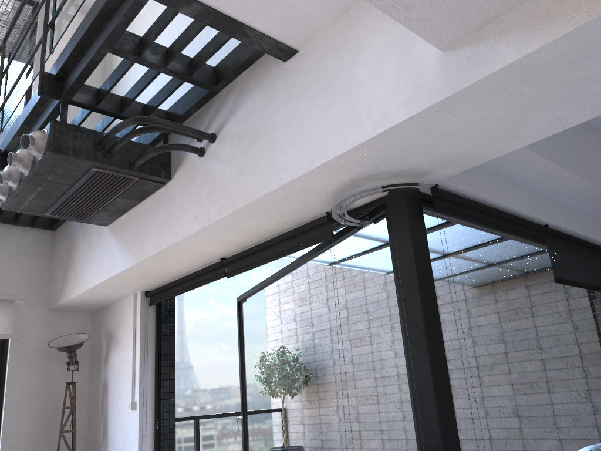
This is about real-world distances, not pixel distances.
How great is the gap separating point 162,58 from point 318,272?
5.05ft

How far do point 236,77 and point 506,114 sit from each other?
1488mm

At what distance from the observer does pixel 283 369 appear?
146 inches

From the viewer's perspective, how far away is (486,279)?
9.38 feet

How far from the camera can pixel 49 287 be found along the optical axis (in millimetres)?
4710

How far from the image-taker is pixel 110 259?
12.4 ft

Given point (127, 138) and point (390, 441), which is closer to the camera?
point (390, 441)

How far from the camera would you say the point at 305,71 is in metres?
2.38

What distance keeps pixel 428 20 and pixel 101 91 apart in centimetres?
202

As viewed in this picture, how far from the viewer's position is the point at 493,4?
160cm

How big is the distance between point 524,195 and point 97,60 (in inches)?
98.1

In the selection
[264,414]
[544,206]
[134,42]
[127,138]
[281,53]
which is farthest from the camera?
[264,414]

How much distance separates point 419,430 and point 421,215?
38.9 inches

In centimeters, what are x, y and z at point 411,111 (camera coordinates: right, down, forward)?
(40, -44, 188)

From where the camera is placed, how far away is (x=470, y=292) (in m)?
2.71

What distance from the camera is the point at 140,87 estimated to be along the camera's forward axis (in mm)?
2915

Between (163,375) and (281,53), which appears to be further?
(163,375)

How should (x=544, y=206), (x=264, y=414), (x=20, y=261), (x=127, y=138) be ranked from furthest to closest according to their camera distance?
(x=20, y=261) → (x=264, y=414) → (x=544, y=206) → (x=127, y=138)

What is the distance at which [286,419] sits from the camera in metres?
3.61

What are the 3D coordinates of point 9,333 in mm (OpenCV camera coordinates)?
(-2453, 841, 4389)

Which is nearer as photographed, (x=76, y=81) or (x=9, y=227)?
(x=76, y=81)

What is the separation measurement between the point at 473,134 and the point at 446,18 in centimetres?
54

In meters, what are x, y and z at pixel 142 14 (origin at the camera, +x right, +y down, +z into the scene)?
(-0.76, -1.05, 2.51)
